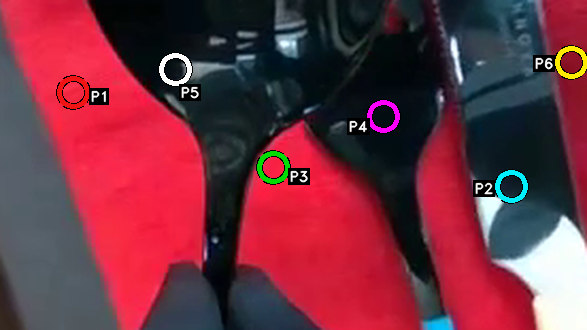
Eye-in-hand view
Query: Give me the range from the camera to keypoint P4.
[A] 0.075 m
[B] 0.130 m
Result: [B] 0.130 m
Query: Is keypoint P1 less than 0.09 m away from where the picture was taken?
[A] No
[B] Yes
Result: [A] No
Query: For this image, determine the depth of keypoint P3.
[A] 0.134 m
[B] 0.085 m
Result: [A] 0.134 m
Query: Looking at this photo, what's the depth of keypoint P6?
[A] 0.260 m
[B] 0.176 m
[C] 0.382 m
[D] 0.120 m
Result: [D] 0.120 m
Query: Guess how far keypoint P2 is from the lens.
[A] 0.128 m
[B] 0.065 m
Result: [A] 0.128 m
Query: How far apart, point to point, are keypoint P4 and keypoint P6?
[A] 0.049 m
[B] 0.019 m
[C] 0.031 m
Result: [C] 0.031 m
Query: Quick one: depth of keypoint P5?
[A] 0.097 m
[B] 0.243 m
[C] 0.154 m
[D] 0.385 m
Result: [A] 0.097 m
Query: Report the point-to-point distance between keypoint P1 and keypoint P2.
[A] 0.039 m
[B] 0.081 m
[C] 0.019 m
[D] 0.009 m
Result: [B] 0.081 m
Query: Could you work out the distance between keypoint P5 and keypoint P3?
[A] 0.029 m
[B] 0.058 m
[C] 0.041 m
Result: [C] 0.041 m
